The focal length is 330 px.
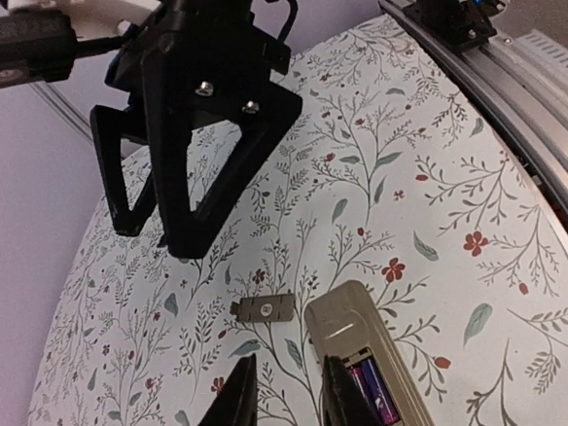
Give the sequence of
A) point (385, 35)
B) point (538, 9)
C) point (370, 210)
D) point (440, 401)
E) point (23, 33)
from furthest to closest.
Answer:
point (385, 35) → point (538, 9) → point (370, 210) → point (440, 401) → point (23, 33)

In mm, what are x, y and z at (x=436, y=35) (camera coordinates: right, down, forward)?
(204, -236, 368)

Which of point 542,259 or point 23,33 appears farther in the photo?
point 542,259

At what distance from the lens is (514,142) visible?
0.798ft

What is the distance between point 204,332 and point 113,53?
2.054ft

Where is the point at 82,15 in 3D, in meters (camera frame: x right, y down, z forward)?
(-0.088, -0.085, 0.107)

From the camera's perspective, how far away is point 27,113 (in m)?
0.576

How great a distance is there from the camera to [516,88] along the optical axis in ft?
0.840

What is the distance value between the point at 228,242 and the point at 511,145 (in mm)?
298

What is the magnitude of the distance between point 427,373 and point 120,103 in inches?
31.40

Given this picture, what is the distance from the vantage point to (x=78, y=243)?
612 mm

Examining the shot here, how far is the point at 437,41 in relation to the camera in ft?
1.207

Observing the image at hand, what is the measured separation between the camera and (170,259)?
1.274ft

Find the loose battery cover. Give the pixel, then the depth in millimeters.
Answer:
(265, 309), 268 millimeters

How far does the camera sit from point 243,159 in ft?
0.430

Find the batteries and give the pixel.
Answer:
(374, 389)

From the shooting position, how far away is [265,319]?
26.2cm

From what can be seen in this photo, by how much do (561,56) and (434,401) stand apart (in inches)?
13.92

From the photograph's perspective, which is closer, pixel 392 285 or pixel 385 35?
pixel 392 285
